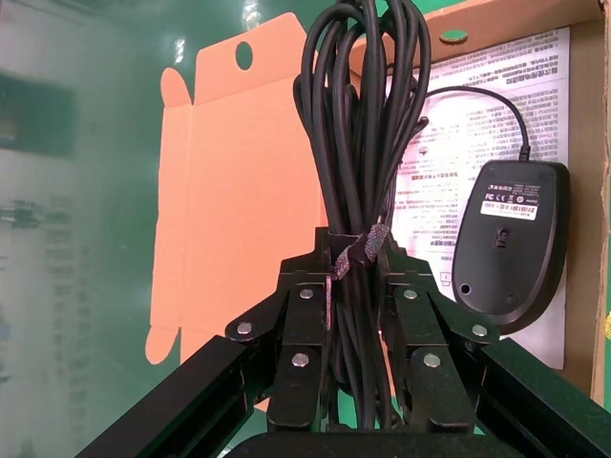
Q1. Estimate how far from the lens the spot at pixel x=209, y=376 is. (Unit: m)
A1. Approx. 0.091 m.

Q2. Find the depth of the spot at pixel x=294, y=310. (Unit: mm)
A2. Approx. 114 mm.

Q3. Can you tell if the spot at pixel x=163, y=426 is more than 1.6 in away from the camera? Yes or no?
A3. Yes.

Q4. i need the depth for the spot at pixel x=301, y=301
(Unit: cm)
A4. Approx. 11.9 cm.

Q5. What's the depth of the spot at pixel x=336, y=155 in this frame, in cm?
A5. Approx. 14.7 cm.

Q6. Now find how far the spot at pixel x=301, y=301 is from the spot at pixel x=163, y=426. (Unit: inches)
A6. Approx. 2.0 in.

